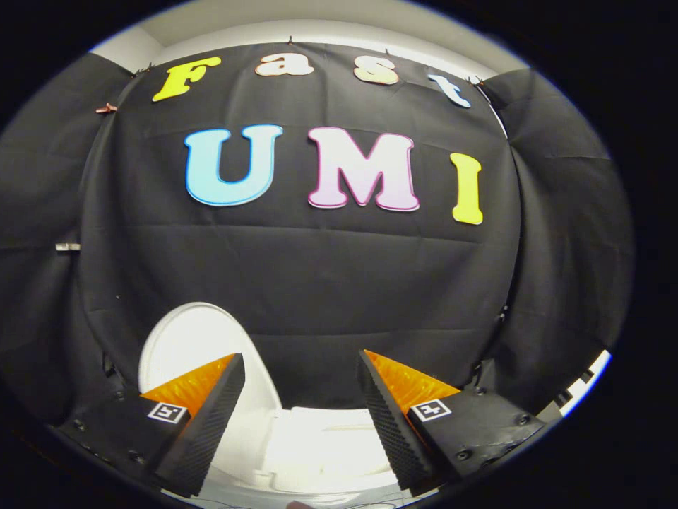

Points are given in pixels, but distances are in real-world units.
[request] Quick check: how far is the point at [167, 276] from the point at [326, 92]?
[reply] 37.1 inches
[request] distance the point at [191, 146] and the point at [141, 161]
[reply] 8.6 inches
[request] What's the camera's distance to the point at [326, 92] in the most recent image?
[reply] 26.0 inches
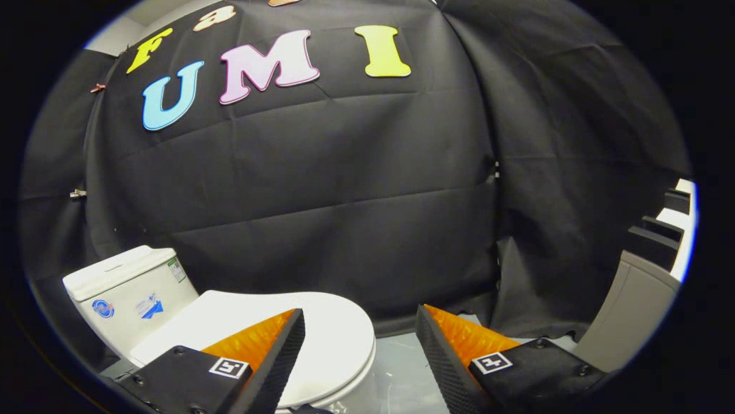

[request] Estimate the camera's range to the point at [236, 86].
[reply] 24.5 inches
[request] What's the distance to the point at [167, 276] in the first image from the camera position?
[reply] 23.4 inches
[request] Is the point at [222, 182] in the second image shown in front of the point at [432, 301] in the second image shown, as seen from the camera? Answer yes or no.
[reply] Yes
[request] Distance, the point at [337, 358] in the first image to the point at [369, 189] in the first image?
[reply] 25.8 inches
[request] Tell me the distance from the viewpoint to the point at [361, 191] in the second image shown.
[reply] 28.8 inches
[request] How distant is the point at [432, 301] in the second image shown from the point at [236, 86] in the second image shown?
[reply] 46.4 inches
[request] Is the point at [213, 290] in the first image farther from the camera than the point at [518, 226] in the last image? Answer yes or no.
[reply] No
